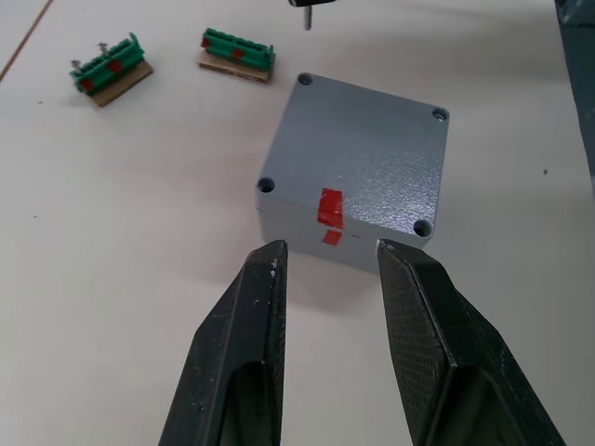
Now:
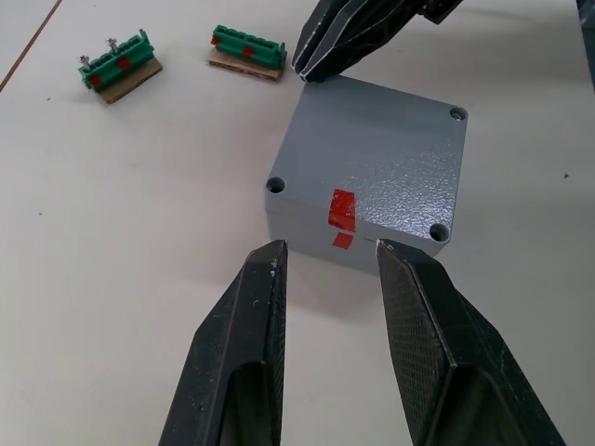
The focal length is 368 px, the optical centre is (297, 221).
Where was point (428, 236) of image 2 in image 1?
[412, 232]
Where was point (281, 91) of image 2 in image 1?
[270, 93]
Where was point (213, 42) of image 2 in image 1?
[203, 45]
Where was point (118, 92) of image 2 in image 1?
[110, 95]
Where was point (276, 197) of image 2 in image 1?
[267, 196]
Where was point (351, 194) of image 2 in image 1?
[339, 193]
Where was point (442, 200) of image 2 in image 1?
[426, 197]
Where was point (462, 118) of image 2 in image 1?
[444, 118]
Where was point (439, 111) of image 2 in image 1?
[422, 112]
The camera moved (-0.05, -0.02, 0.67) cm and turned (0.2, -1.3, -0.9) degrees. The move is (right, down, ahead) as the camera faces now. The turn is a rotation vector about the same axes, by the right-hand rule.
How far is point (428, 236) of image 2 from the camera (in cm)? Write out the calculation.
Same point in image 1: (412, 232)
Lens distortion: small
Corrected for the turn = (412, 232) rotated by (-0.2, 1.3, 0.9) degrees = (421, 235)
Parallax in x = 421 - 428 = -7 px, too small to triangulate
Depth ≈ 14.2 cm
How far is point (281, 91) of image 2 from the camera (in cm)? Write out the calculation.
Same point in image 1: (270, 93)
Lens distortion: small
Corrected for the turn = (270, 93) rotated by (-0.2, 1.3, 0.9) degrees = (280, 94)
Parallax in y = 94 - 91 = 3 px, too small to triangulate
Depth ≈ 24.2 cm
